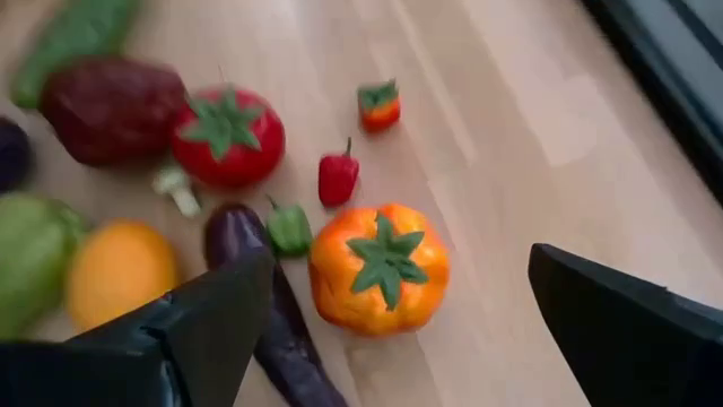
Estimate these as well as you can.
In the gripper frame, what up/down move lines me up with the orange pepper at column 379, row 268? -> Down: 4.3 centimetres
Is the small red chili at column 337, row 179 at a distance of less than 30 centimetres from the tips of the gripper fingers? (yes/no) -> Yes
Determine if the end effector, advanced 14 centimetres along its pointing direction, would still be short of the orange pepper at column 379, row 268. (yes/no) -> No
